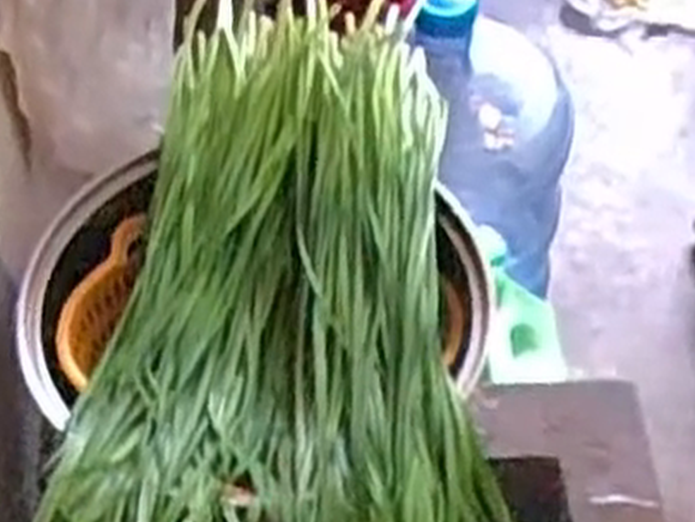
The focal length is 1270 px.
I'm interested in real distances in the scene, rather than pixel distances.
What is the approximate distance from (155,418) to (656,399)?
0.859m

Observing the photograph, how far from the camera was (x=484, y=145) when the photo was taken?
1.260m

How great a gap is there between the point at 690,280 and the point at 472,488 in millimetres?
890

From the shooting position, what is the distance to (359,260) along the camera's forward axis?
2.715ft

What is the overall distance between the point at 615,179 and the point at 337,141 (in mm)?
852

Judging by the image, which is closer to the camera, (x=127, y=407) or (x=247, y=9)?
(x=127, y=407)

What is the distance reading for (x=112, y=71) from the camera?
917 millimetres

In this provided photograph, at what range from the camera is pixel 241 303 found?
846 mm

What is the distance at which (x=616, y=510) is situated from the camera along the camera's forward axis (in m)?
0.940

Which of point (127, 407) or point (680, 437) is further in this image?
point (680, 437)

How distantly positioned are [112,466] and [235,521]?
8.1 cm

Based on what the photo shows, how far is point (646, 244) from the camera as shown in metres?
1.600

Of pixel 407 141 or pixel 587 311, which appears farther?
pixel 587 311

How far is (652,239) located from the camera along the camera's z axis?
1608mm

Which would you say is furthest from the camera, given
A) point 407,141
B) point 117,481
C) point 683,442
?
point 683,442

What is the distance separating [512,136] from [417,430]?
1.848 ft

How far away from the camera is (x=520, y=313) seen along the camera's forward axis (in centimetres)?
123.5

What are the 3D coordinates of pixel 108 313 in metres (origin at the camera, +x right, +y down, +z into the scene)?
(-0.164, 0.036, 0.864)

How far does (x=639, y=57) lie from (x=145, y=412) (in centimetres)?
129.1

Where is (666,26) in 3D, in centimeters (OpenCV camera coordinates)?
(46.3, -34.1, 189.6)

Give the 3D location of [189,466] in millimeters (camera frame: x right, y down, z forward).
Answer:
(-95, 123, 752)

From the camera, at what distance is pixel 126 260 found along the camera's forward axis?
2.947 ft

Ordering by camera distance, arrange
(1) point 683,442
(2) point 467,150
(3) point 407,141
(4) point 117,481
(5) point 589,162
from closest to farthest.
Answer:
1. (4) point 117,481
2. (3) point 407,141
3. (2) point 467,150
4. (1) point 683,442
5. (5) point 589,162
